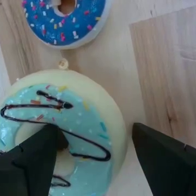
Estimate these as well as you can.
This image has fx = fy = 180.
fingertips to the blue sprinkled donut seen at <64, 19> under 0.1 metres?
Yes.

